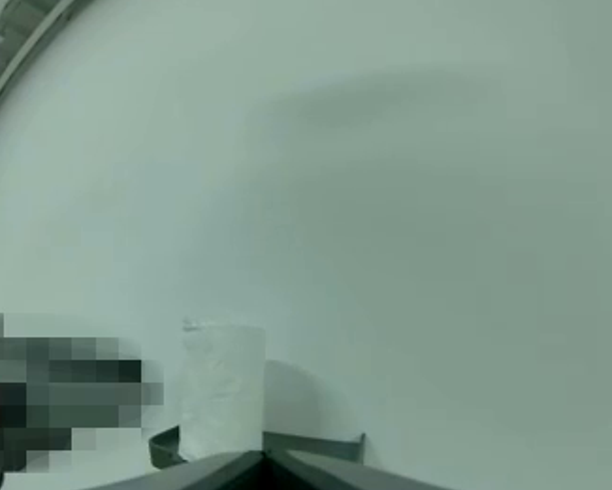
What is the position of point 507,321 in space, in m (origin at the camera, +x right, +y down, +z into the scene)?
(0.169, 0.055, 0.209)

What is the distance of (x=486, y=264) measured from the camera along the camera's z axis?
0.227 m

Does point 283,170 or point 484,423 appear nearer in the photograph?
point 484,423

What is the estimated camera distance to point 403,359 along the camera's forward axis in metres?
0.224

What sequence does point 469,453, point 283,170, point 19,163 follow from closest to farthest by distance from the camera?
point 469,453 → point 283,170 → point 19,163

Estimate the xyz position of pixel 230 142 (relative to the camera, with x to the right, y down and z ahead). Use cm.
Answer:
(-8.9, -12.8, 34.4)

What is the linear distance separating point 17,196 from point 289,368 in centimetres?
88.3

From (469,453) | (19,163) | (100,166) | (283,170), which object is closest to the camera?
(469,453)

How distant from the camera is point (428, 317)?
0.228 meters

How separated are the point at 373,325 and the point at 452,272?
0.081 m

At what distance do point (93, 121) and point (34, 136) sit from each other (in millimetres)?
386

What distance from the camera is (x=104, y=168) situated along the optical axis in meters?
0.425

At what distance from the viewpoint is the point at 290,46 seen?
1.186 feet

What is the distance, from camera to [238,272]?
0.958 feet

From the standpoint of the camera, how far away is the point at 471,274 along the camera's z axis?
229mm

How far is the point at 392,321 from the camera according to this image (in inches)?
9.28

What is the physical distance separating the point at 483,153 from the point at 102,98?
2.193 ft

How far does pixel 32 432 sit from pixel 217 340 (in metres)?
0.125

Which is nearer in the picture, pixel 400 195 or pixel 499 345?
pixel 499 345

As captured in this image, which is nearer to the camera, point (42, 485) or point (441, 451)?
point (441, 451)

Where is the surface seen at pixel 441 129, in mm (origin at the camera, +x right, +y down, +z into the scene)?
(132, -116, 272)

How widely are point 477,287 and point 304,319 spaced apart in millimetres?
154

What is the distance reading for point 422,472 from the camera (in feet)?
0.619
